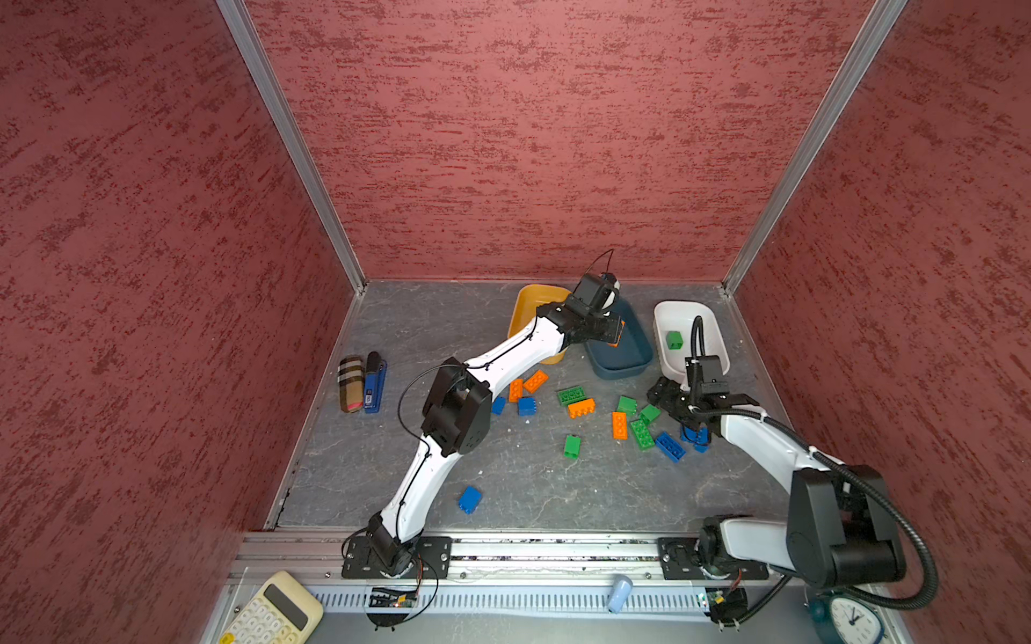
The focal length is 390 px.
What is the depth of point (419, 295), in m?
1.207
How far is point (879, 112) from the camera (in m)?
0.754
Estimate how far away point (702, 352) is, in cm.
83.6
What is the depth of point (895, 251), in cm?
71.9
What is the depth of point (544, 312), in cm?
69.5
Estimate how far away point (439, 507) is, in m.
0.819
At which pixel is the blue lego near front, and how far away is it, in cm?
(469, 498), 83.1 cm
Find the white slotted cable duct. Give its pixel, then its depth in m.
(692, 598), 0.717 m
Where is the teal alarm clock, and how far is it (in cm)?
(839, 612), 67.2 cm
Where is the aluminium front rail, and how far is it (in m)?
(479, 560), 0.765 m
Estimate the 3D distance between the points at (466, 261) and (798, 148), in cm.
91.9
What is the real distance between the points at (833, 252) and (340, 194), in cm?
121.1
